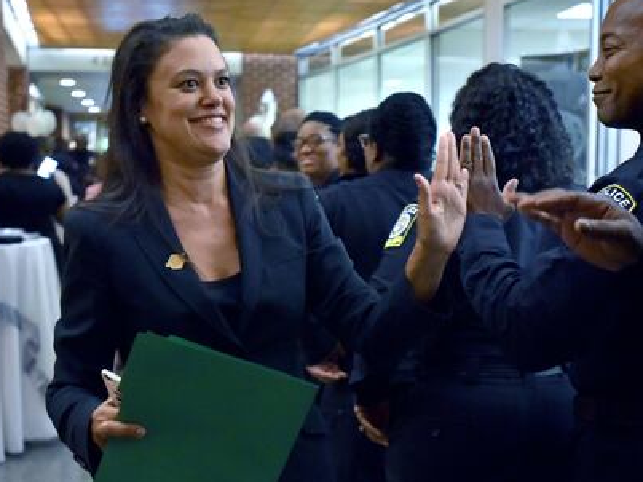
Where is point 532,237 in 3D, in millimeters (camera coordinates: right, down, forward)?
(477, -9, 2097)

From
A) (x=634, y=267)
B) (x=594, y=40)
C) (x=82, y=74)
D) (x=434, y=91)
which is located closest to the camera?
(x=634, y=267)

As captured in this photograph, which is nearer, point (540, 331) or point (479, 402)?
point (540, 331)

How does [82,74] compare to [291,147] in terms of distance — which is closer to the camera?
[291,147]

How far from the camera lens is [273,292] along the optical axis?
1765 millimetres

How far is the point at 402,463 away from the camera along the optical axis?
217cm

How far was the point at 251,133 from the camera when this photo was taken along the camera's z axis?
6.87 metres

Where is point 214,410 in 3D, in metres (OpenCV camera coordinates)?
(-0.17, 0.27, 1.52)

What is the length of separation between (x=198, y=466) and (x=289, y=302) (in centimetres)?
38

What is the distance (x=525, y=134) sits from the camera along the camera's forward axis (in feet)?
6.99

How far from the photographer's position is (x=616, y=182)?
5.13 feet

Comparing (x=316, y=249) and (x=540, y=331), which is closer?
(x=540, y=331)

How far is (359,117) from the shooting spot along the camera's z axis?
3879 millimetres

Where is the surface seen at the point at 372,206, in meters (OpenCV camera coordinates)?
(0.17, -0.11, 3.08)

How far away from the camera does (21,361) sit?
5.12 metres

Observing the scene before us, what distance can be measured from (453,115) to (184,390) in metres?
1.08

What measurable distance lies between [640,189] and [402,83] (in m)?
10.9

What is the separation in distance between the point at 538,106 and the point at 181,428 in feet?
3.79

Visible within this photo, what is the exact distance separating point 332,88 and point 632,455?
14551 millimetres

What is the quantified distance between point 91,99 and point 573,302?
28.0 m

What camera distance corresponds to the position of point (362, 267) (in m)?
3.13

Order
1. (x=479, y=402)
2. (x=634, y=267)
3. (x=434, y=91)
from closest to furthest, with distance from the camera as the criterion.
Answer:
(x=634, y=267) < (x=479, y=402) < (x=434, y=91)

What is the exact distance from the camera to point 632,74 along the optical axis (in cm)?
168
